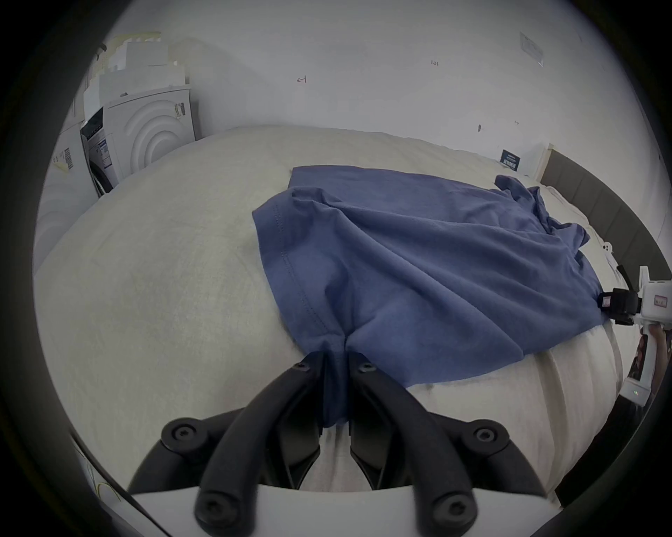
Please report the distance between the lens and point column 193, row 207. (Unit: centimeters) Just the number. 20.3
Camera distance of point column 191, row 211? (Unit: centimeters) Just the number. 19.7
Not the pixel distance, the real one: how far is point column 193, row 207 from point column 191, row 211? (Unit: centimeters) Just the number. 1.0
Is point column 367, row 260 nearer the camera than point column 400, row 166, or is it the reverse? point column 367, row 260
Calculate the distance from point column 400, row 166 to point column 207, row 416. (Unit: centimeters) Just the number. 43.6
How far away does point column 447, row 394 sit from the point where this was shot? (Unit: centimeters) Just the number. 9.1
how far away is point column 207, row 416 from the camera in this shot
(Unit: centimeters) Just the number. 7.2
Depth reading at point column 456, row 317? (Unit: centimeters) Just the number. 11.4
